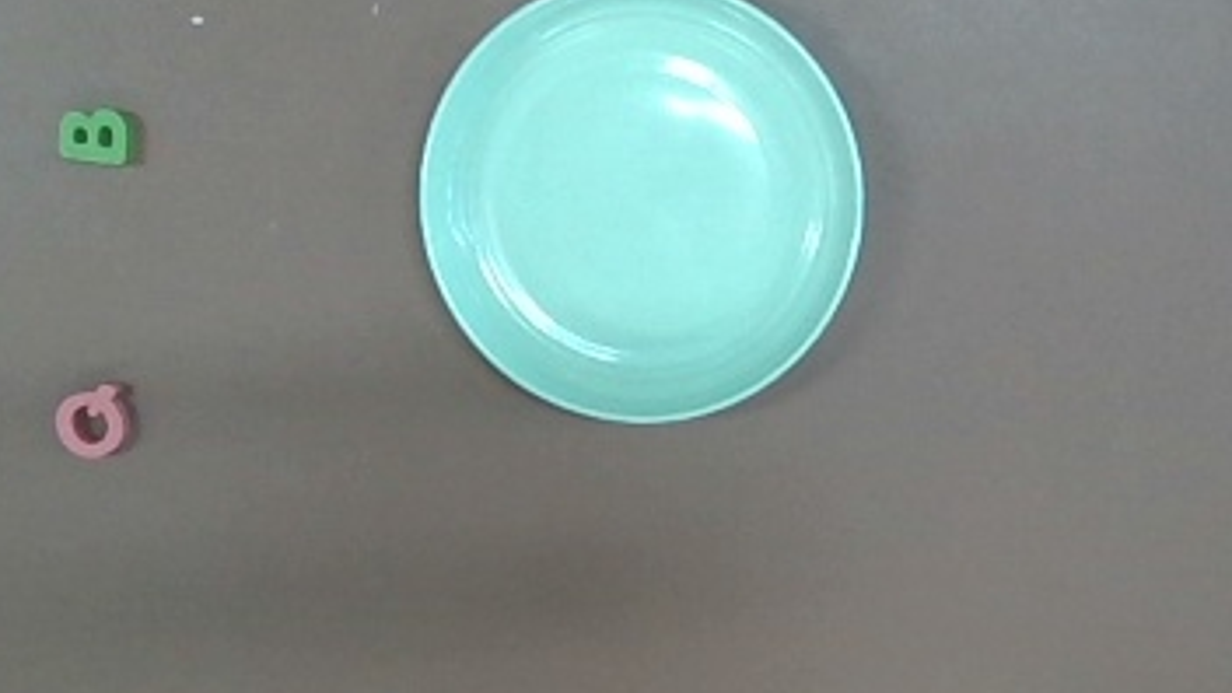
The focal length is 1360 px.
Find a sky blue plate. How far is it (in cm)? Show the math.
Pixel: (645, 197)
Edges: (421, 199), (862, 199)
Span in the image = 862 - 421 = 441 px
Actual span: about 19.8 cm
Depth = focal length * actual span / span in the image = 1360 * 19.8 / 441 = 61.1 cm
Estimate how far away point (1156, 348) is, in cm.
63.9
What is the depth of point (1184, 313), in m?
0.635
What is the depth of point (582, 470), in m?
0.654
